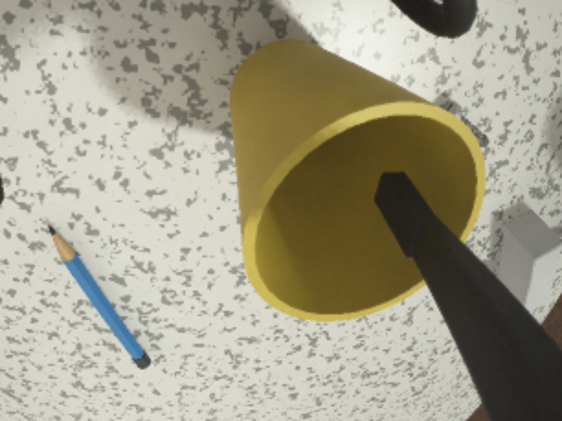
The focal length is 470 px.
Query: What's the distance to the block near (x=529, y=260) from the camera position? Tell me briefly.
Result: I'd estimate 255 mm.
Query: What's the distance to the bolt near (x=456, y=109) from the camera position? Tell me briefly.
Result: I'd estimate 203 mm.
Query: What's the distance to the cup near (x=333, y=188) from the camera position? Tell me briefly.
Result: I'd estimate 177 mm.
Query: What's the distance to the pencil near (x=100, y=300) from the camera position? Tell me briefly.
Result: I'd estimate 220 mm.
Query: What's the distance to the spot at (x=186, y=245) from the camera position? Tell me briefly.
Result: I'd estimate 221 mm.
